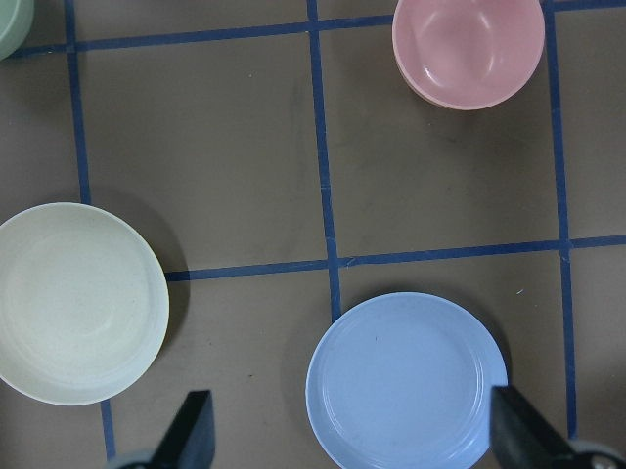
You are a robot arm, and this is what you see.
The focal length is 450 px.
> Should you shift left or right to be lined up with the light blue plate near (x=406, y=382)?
right
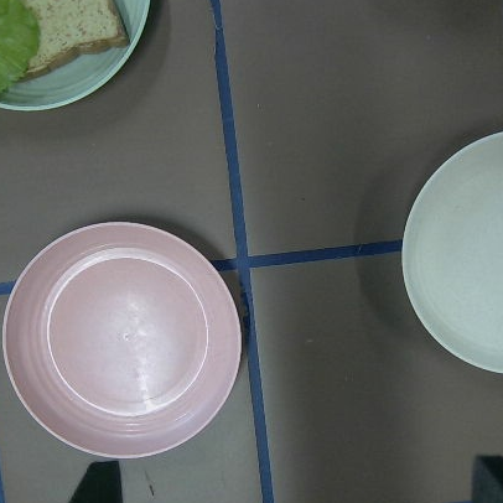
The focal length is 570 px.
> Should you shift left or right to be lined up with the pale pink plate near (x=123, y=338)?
left
